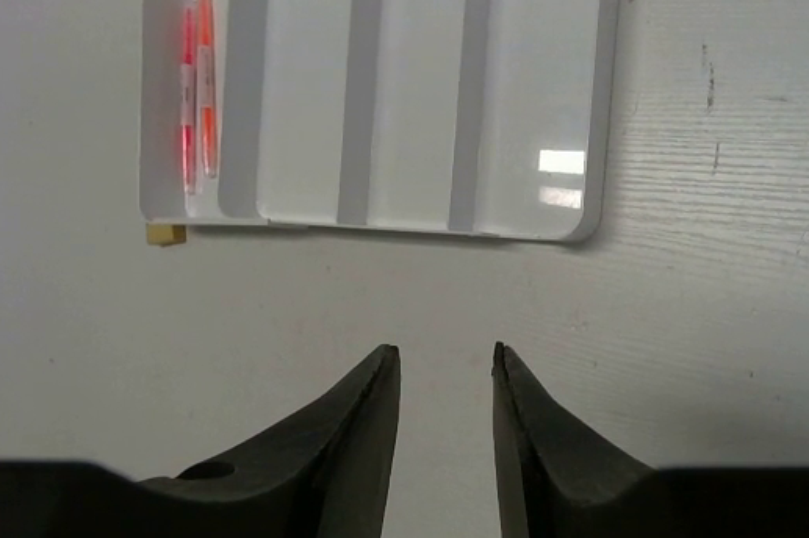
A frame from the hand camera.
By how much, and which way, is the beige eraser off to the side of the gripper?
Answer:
left: 9.6 in
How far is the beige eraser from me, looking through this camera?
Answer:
19.5 in
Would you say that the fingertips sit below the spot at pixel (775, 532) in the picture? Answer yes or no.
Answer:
no
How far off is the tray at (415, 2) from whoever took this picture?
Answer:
15.5 in
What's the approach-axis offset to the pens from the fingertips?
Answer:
13.8 in
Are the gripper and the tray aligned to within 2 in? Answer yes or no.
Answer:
no
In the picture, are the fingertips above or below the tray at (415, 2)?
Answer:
below
